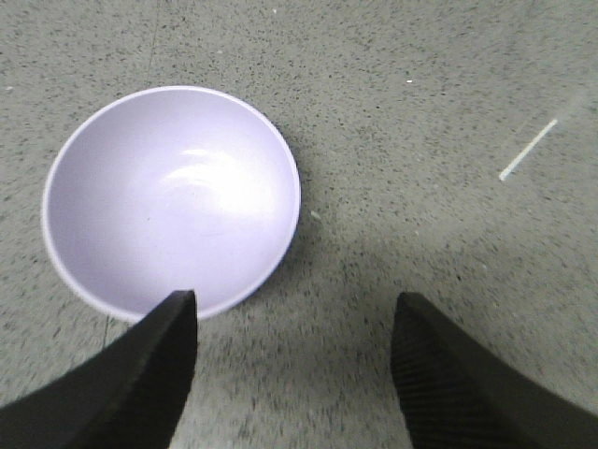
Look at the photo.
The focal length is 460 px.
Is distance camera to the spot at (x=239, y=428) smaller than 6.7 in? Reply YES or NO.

NO

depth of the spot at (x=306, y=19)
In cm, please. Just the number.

37.0

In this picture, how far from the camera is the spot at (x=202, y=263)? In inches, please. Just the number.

11.2

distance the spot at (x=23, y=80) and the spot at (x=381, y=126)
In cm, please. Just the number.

25.8

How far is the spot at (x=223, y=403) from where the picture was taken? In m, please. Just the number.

0.263

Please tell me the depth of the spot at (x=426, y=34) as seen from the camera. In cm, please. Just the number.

37.0

